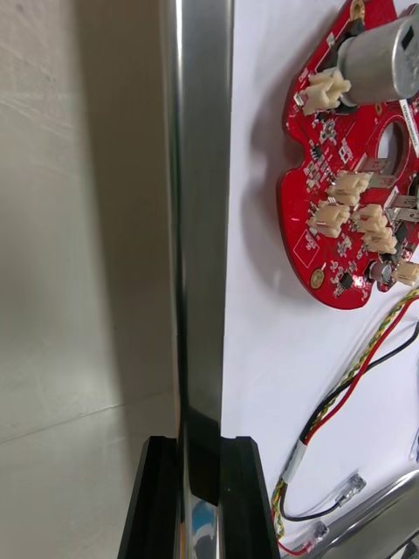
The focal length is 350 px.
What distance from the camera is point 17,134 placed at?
7.7 cm

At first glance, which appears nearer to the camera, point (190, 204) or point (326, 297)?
point (190, 204)

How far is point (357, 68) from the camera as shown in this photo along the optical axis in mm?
101

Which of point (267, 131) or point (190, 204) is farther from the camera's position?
point (267, 131)

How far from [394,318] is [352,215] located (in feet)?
0.288

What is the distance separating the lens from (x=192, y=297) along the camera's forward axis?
7.4cm

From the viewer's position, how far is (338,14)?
0.102 metres

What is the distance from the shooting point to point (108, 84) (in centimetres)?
8.2

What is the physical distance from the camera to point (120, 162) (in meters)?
0.090

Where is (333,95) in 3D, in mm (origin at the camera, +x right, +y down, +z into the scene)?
(39, -55, 102)

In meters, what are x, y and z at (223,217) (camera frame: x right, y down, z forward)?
(0.004, -0.013, 0.070)

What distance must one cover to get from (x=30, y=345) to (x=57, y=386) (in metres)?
0.018

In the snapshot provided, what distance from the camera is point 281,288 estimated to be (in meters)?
0.136

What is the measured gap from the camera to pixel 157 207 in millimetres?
99

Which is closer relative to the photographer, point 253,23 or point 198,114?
point 198,114

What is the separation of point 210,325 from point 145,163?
47 mm

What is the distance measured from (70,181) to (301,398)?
148 millimetres

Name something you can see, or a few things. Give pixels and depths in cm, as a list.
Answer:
- round red circuit board [349, 174]: 11.8 cm
